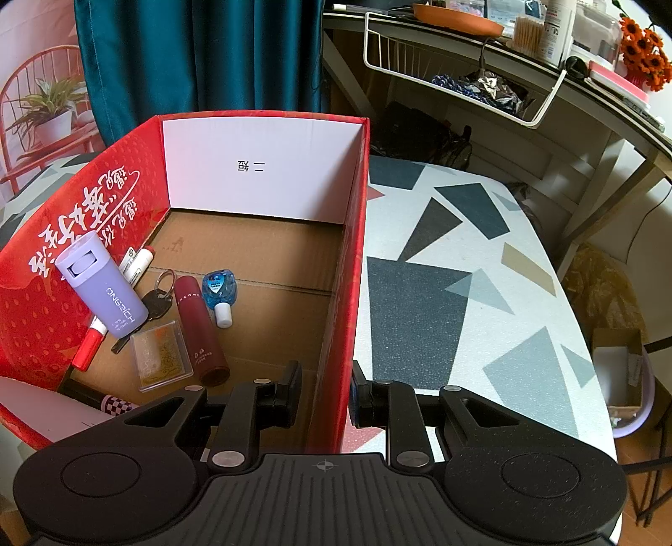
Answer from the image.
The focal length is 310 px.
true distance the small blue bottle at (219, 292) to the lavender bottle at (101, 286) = 0.102 m
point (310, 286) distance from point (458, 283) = 0.168 m
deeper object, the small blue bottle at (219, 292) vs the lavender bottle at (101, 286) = the small blue bottle
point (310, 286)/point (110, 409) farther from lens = point (310, 286)
